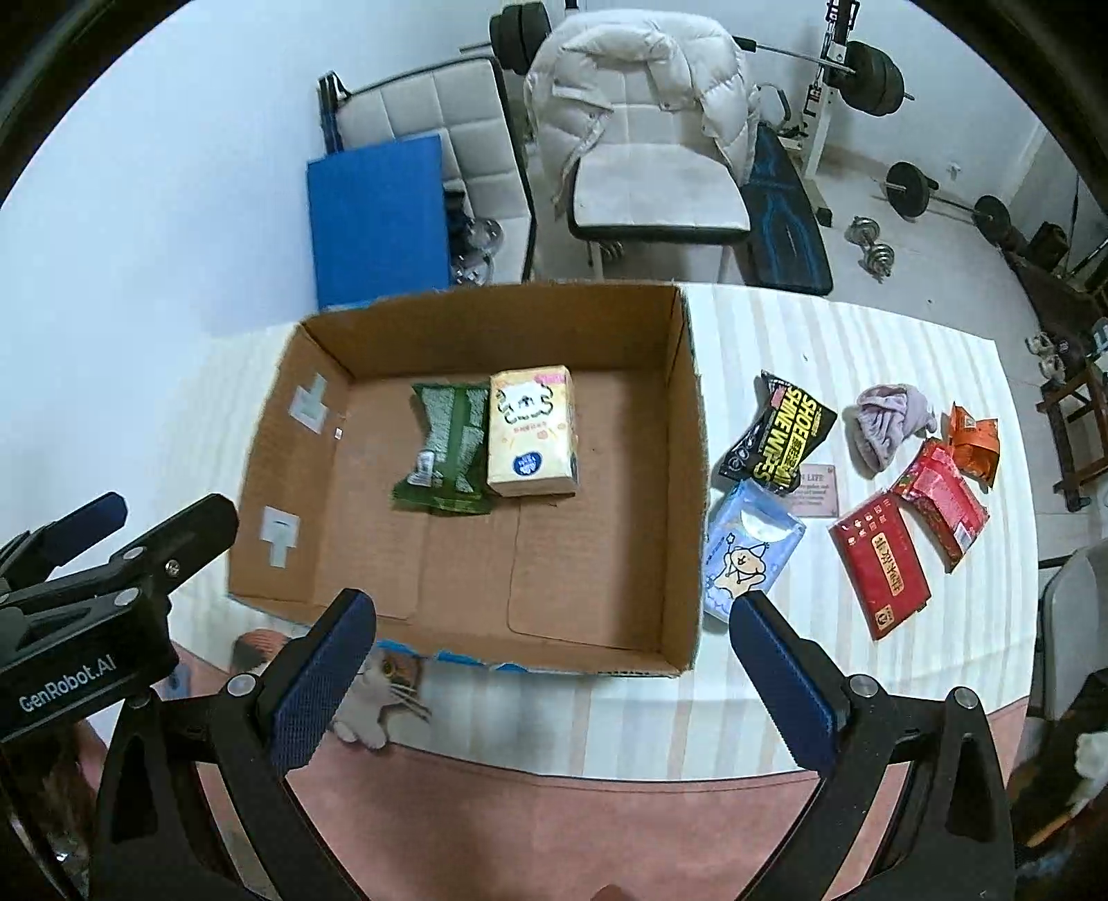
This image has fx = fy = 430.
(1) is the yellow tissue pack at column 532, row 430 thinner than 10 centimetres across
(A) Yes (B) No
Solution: A
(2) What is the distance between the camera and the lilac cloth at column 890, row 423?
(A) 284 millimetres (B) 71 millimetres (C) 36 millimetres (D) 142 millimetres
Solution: A
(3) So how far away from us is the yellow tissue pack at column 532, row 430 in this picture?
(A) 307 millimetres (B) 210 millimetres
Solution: A
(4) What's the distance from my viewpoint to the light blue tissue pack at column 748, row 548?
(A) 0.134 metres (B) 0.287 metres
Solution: B
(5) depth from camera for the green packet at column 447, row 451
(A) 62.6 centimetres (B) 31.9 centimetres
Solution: B
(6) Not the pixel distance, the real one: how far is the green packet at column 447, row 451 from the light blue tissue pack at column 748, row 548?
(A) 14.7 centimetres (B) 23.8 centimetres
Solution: B
